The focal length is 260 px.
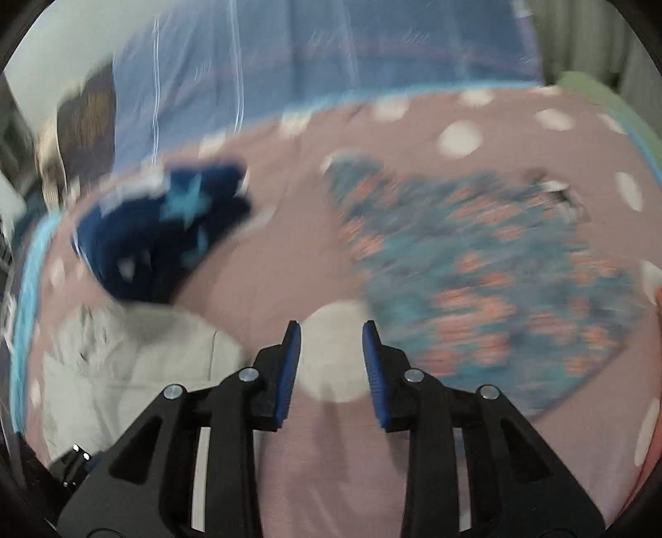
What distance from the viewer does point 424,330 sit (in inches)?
4.96

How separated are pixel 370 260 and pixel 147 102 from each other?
2.783 feet

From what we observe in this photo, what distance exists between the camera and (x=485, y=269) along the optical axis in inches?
5.73

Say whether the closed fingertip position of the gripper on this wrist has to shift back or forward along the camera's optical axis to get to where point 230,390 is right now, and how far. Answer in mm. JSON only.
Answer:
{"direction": "back", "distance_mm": 63}

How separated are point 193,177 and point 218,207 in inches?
1.80

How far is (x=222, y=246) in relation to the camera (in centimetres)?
23.9

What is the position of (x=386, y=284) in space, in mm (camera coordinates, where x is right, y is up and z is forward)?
(35, -14, 157)

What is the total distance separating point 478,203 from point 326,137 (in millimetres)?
284

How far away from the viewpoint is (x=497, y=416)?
55 mm

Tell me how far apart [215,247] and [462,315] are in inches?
9.01

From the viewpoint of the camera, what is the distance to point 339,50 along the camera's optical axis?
0.46m

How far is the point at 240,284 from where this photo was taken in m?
0.20

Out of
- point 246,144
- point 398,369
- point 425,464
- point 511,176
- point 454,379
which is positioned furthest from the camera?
point 246,144

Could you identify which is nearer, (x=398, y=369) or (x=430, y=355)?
(x=398, y=369)

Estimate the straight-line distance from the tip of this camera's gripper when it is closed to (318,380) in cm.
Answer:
4.0

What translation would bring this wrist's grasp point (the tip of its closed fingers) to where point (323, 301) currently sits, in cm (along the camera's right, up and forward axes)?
(-0.7, 0.9, 4.6)

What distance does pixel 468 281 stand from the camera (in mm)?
143

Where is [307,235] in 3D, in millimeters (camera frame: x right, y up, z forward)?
(-21, 23, 218)

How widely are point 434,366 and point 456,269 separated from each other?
0.07 m

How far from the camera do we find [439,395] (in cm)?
6.7

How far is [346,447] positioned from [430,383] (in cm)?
8.4

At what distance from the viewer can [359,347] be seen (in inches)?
5.94

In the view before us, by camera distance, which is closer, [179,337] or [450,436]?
[450,436]

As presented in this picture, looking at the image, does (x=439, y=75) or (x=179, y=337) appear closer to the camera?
(x=179, y=337)

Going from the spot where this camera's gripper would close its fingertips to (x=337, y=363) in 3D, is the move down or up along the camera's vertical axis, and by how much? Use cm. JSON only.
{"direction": "down", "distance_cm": 2.6}

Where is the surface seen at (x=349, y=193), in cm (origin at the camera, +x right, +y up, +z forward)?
(1.7, 6.5, 23.3)

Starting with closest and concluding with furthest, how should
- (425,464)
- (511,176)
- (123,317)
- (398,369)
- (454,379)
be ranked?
(425,464) < (398,369) < (454,379) < (123,317) < (511,176)
